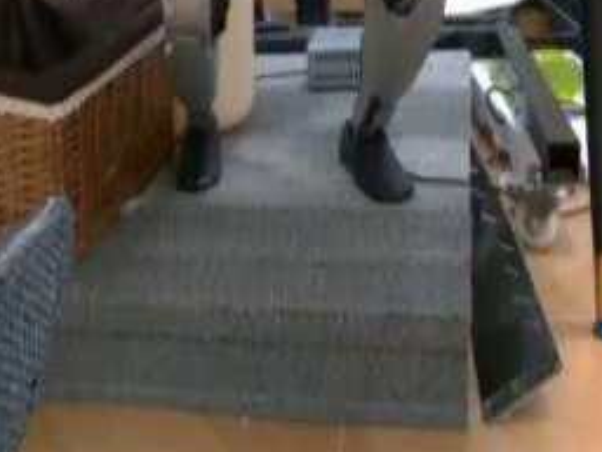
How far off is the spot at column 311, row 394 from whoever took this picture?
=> That's 90.1 centimetres.
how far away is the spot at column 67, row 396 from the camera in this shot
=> Somewhere near 97.6 centimetres.
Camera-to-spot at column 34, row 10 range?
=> I'd say 127.2 centimetres.
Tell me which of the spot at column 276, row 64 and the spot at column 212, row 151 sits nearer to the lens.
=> Looks like the spot at column 212, row 151.
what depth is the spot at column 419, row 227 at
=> Maybe 102.2 centimetres.
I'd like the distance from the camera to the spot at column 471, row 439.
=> Approximately 85.4 centimetres.
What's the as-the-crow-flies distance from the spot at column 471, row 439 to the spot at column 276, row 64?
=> Best guess: 99.9 centimetres.
